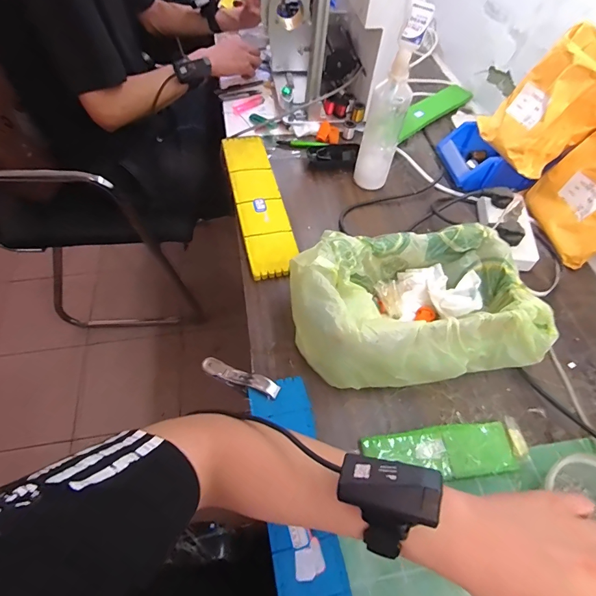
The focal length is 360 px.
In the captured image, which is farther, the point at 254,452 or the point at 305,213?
the point at 305,213

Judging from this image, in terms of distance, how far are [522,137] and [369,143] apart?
24.9 centimetres

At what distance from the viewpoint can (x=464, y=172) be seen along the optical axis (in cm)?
66.6

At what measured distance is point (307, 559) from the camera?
35.2 centimetres

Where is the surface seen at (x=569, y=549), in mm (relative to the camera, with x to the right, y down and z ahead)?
(191, 178, 256)

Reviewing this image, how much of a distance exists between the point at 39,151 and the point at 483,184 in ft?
3.20

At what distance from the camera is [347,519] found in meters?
0.28

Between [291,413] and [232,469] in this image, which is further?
[291,413]

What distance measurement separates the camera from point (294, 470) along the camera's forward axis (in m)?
0.29

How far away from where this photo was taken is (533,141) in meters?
0.59

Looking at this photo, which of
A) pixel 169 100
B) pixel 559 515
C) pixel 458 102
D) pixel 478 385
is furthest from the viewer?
pixel 458 102

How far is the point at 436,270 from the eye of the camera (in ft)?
1.66

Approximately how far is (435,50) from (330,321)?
3.133 feet

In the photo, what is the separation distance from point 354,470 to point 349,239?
27.9 cm

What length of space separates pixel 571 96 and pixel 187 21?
868 millimetres

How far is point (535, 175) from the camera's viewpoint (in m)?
0.60

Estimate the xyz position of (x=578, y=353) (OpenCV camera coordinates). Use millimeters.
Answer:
(401, 79, 519)

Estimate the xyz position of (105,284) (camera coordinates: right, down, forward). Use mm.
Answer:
(-706, -51, 1329)

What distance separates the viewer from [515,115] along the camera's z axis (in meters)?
0.62

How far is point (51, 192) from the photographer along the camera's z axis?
89.8 centimetres

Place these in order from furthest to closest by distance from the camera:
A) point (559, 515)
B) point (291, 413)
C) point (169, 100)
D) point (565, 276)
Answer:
point (169, 100) > point (565, 276) > point (291, 413) > point (559, 515)

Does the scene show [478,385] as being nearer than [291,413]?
No

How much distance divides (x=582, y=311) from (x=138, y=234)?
915 mm
